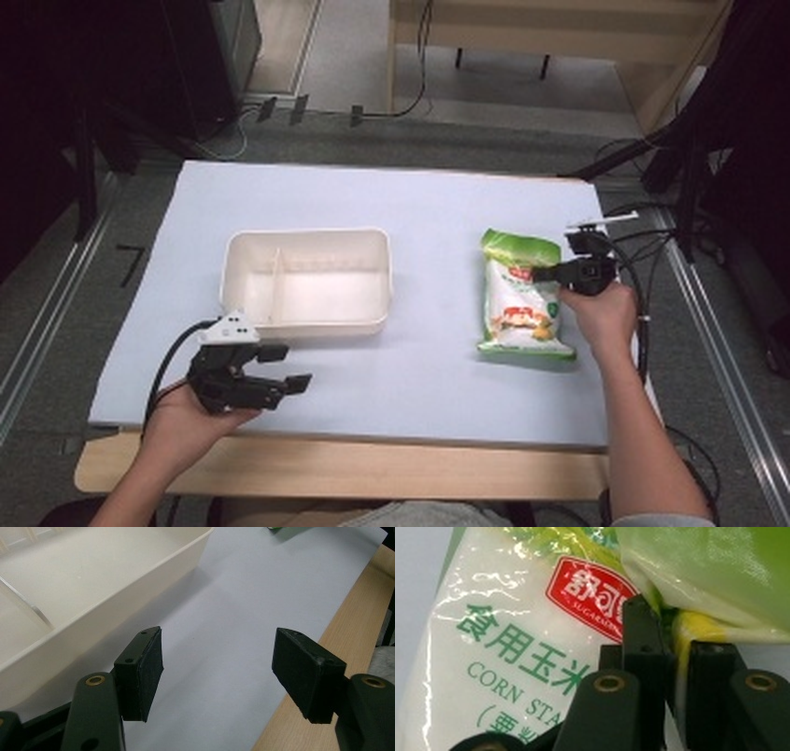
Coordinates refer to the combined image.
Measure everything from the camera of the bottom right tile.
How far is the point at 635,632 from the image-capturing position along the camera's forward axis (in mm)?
86

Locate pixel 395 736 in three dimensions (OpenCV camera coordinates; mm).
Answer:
(-82, 41, 172)

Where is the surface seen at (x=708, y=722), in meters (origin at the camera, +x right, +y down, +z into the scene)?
(0.025, 0.018, 0.079)

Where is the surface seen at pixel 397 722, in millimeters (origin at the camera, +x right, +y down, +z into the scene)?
(-83, 36, 175)

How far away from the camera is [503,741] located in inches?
2.45

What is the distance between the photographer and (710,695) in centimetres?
7.8

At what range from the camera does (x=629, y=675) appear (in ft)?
0.243

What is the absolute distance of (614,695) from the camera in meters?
0.069

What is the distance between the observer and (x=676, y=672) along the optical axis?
8.5 centimetres

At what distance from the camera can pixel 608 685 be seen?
0.074 metres

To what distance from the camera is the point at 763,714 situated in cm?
6.1

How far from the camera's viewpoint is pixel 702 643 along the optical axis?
82 mm
